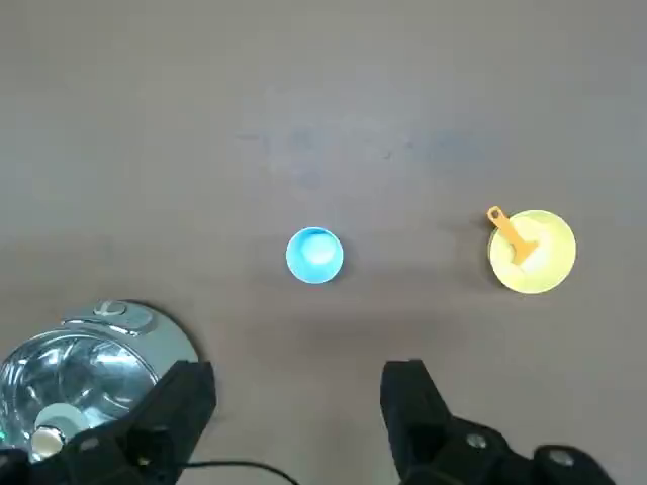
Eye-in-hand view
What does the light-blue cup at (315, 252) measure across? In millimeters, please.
80
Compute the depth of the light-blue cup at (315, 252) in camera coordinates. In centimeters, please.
60.0
